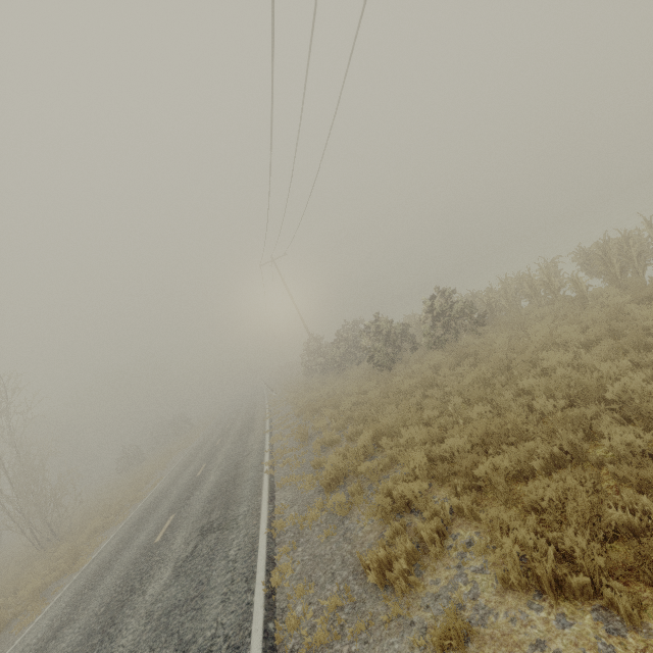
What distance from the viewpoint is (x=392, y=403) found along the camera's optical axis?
37.6 ft

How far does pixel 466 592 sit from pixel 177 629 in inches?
194

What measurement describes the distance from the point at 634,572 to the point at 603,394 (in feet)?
9.40

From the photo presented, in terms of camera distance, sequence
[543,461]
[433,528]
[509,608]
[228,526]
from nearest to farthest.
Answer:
1. [509,608]
2. [433,528]
3. [543,461]
4. [228,526]

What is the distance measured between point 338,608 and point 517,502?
9.94 ft

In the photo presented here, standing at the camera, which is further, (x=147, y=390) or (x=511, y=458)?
(x=147, y=390)

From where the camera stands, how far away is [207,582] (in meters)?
6.45

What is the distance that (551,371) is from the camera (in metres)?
7.67

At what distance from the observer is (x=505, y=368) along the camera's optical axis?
30.7 feet

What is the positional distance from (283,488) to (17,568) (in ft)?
62.1

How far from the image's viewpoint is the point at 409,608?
158 inches

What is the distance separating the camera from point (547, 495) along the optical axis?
4.17 metres

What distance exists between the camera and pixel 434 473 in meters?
6.27

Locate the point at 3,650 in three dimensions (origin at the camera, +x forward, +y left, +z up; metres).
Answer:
(8.91, 8.82, -8.84)

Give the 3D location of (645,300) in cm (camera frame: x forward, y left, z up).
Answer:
(881, -861, 70)

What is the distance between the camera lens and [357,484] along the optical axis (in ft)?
23.3

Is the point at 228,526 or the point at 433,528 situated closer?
the point at 433,528

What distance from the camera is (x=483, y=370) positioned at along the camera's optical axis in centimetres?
898

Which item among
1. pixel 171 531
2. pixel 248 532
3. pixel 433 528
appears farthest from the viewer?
pixel 171 531
